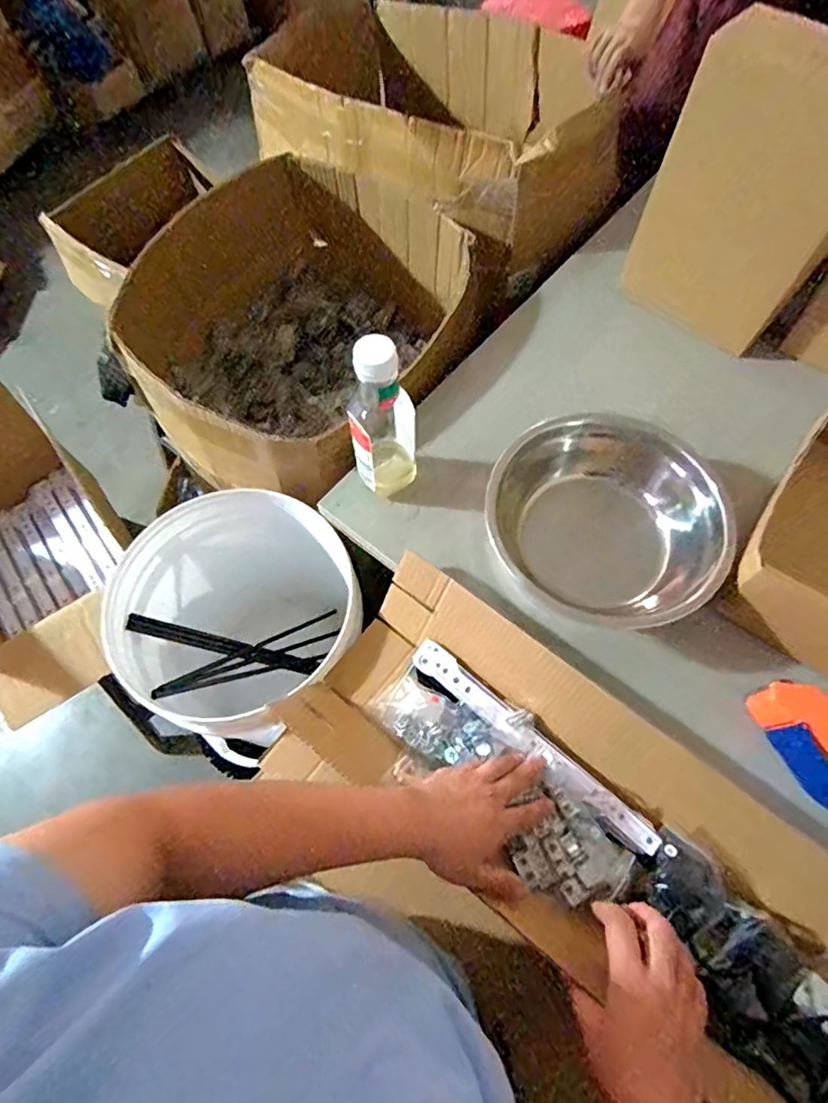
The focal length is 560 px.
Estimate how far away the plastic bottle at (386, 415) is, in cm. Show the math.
Edge pixels: (380, 333), (384, 497)
True size ≈ 17.6 cm
Size in pixels = √((384 − 380)² + (497 − 333)²) = 164 px
Depth = focal length × true size ÷ size in pixels = 560 × 17.6 ÷ 164 = 60.1 cm
